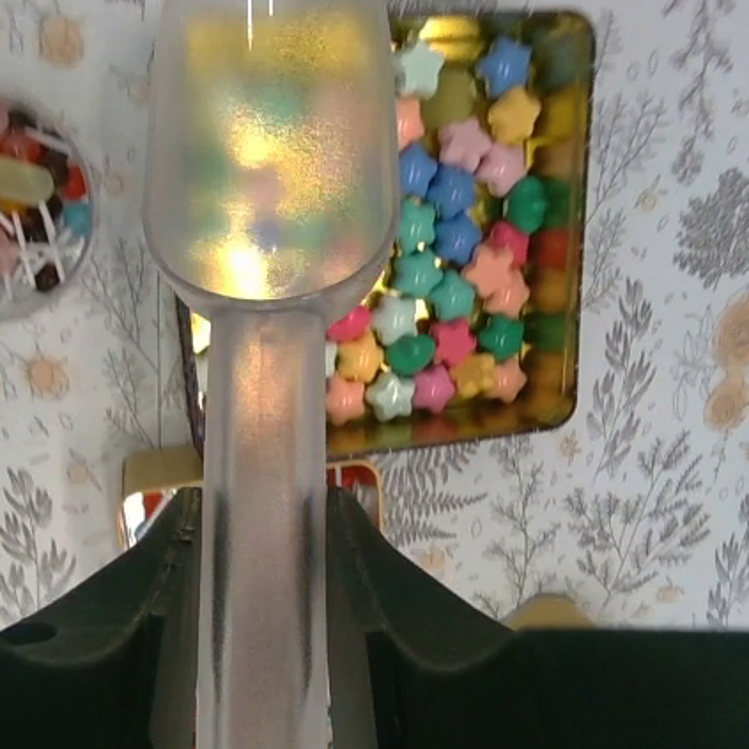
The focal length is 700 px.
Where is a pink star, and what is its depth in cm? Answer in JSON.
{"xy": [464, 140], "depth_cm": 30.1}
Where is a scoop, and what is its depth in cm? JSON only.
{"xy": [271, 114], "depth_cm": 14.9}
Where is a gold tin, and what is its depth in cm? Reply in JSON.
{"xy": [560, 34], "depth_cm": 27.5}
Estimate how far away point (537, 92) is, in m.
0.307
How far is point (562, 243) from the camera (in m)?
0.305
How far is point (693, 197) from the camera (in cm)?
35.3
